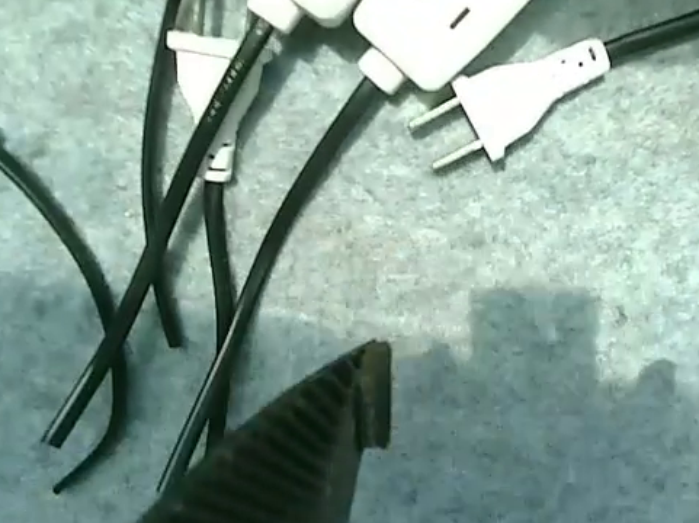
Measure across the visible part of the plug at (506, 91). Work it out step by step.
Actual size ≈ 2.0 cm
Edges: (488, 69), (535, 126)
Size in pixels = √((535 - 488)² + (126 - 69)²) = 74 px
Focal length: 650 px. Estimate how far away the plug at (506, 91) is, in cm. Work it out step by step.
Depth = focal length × actual size / size in pixels = 650 × 2.0 / 74 = 17.6 cm
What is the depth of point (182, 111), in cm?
17.8
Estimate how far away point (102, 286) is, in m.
0.190
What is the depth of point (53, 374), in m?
0.200
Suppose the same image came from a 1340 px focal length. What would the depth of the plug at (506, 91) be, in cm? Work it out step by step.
Depth = focal length × actual size / size in pixels = 1340 × 2.0 / 74 = 36.2 cm
